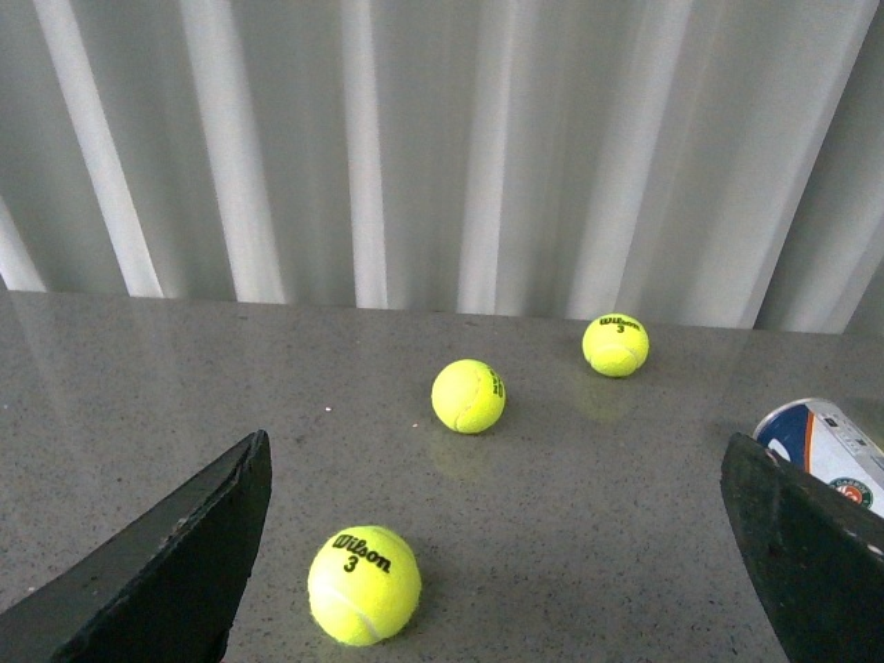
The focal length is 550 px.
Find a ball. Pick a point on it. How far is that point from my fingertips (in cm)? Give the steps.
Where the fingertips would meet: at (489, 455), depth ≈ 10.2 cm
Ball: at (363, 580), depth ≈ 30.8 cm
Ahead = object depth − fingertip depth = 30.8 − 10.2 = 20.6 cm
Right of the fingertips ≈ -5.2 cm
Down from the fingertips ≈ 11.4 cm
Total distance = √(ahead² + right² + down²) = √(20.6² + (-5.2)² + 11.4²) = 24.1 cm
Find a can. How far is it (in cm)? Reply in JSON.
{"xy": [808, 431], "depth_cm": 34.3}
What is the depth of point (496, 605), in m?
0.36
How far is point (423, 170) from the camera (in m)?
0.62
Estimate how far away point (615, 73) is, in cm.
56.5
